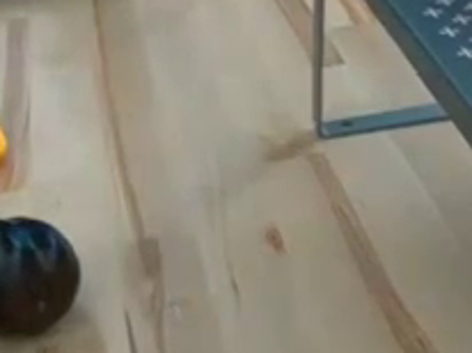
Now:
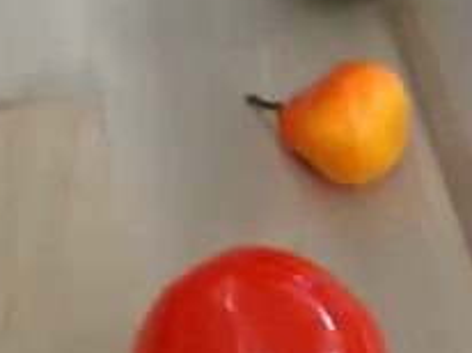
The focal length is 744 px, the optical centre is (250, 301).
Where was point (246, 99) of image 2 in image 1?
out of view
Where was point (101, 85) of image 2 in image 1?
out of view
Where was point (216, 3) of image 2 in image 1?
out of view
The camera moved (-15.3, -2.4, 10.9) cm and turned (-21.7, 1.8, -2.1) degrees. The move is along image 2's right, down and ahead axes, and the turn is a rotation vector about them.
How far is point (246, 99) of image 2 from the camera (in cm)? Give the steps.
Same point in image 1: out of view, so can't triangulate
Depth ≈ 21.6 cm
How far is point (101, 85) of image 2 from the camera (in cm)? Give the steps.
Same point in image 1: out of view, so can't triangulate
Depth ≈ 21.9 cm
